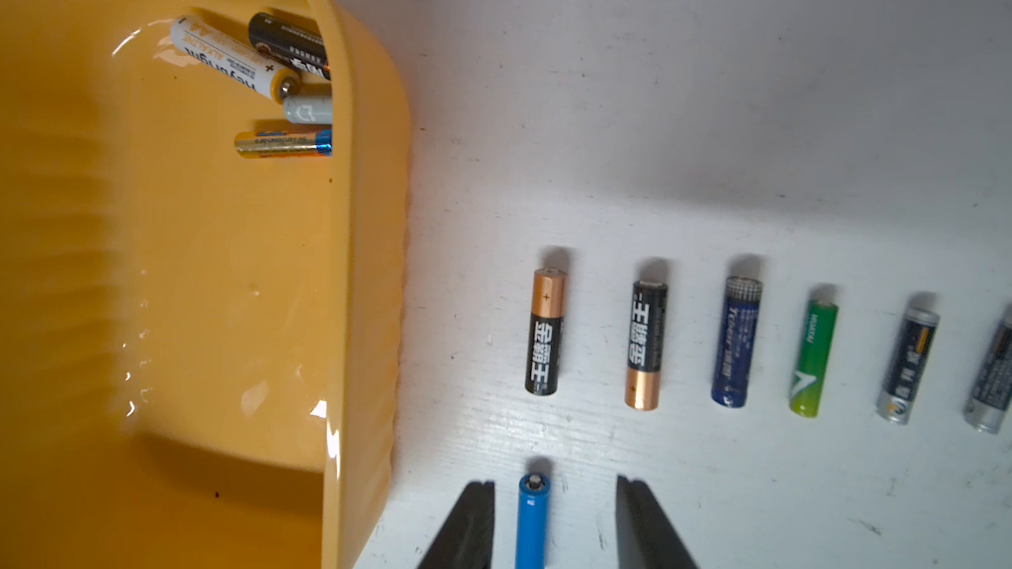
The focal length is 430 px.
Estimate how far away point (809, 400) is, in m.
0.167
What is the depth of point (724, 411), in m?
0.181
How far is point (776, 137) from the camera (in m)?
0.162
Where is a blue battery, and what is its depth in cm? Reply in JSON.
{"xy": [534, 486], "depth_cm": 18.7}
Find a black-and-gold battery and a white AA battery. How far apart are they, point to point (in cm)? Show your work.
Black-and-gold battery: at (547, 279), depth ≈ 16.8 cm
White AA battery: at (228, 56), depth ≈ 16.7 cm
Offset in the image plane ≈ 14.8 cm
Depth offset = 16.8 − 16.7 = 0.1 cm
Total distance = √(offset in the image plane² + depth offset²) = √(14.8² + 0.1²) = 14.8 cm
